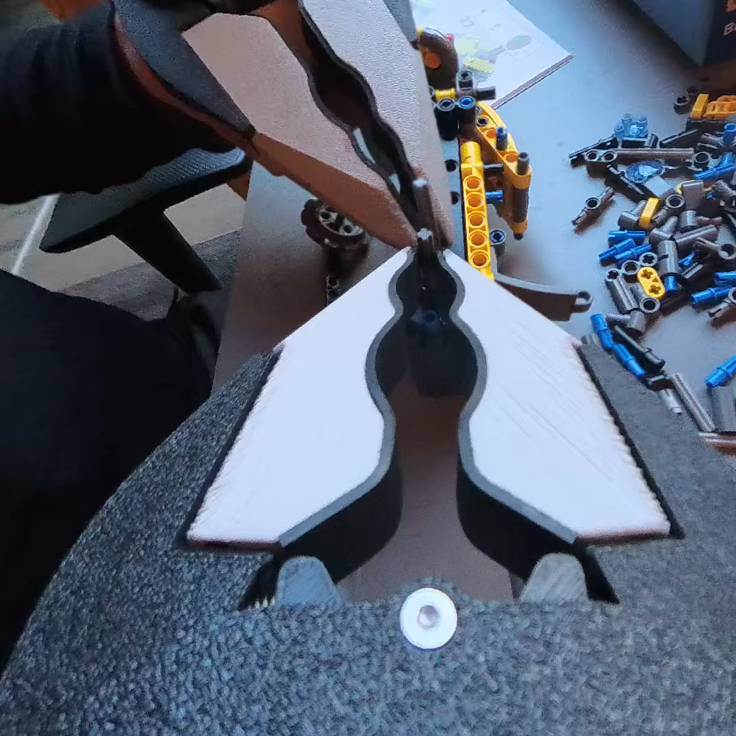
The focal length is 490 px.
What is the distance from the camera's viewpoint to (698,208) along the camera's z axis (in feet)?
0.610

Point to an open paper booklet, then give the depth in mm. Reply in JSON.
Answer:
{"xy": [475, 17], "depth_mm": 301}

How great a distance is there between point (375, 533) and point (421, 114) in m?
0.125

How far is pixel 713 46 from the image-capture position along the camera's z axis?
192 millimetres

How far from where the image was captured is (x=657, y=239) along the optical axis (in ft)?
0.623

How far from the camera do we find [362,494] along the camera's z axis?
2.82 inches

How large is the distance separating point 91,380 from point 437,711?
0.353 metres

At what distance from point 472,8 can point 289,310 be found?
0.245 meters

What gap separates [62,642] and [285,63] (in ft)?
0.492

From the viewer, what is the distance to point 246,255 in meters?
0.323

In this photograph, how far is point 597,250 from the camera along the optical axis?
0.686 feet

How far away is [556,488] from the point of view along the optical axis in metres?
0.070

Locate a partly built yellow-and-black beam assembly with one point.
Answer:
[491, 176]

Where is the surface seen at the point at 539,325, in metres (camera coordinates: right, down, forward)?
(0.037, -0.009, 0.099)

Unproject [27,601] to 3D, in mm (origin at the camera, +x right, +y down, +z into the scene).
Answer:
(-172, 117, 299)

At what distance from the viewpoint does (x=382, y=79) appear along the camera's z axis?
0.474ft
